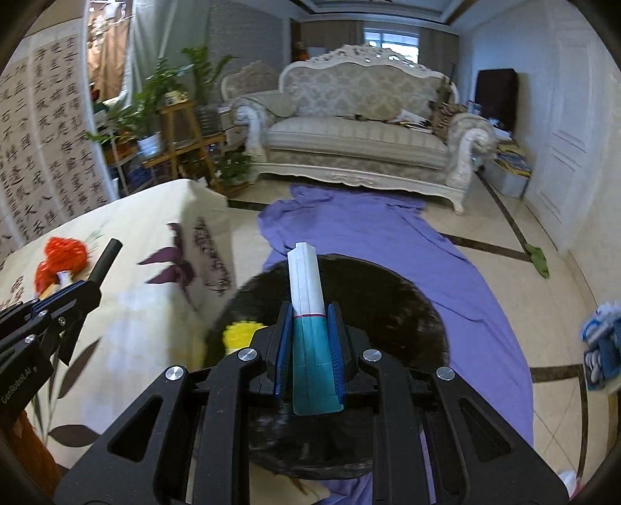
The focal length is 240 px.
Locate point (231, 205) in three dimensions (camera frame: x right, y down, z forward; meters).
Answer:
(-0.563, -0.320, 1.594)

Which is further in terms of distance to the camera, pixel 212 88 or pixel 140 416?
pixel 212 88

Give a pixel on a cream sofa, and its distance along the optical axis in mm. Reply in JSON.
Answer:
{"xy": [357, 136], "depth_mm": 1392}

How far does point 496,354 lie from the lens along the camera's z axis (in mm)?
680

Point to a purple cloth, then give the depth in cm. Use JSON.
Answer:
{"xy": [388, 233], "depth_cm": 129.6}

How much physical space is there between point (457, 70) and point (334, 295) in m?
5.766

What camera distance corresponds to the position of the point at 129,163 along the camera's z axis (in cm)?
119.0

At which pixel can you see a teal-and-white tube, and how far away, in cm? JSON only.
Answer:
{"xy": [308, 310], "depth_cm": 11.6}

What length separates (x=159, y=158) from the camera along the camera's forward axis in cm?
112.8

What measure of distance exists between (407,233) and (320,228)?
50.1 centimetres

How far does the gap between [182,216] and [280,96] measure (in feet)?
6.406

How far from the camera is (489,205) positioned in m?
1.615

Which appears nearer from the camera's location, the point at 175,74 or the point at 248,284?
the point at 248,284

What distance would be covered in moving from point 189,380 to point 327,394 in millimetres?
59

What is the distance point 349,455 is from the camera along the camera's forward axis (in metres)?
0.161

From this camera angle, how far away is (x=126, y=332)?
0.163 metres

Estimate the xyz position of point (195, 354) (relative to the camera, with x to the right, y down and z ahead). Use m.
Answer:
(-0.116, 0.104, 0.205)

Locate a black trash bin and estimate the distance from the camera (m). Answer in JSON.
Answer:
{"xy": [388, 307], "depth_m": 0.326}

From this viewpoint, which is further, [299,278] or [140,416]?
[299,278]

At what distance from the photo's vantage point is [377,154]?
1406 millimetres

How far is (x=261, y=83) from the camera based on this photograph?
117.52 inches
